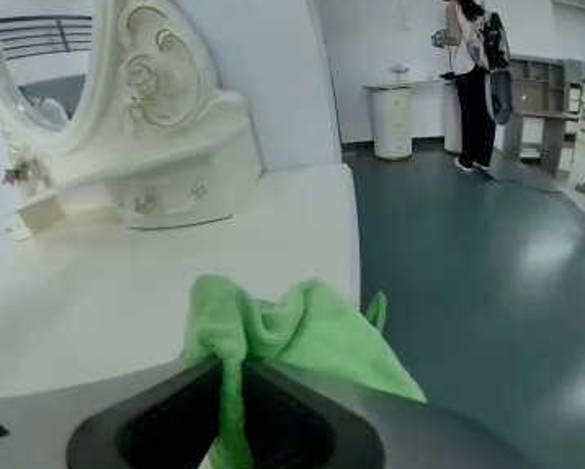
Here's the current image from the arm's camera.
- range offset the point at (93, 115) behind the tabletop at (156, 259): 84 millimetres.
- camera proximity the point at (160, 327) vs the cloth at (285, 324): The cloth at (285, 324).
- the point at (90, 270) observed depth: 224 millimetres.
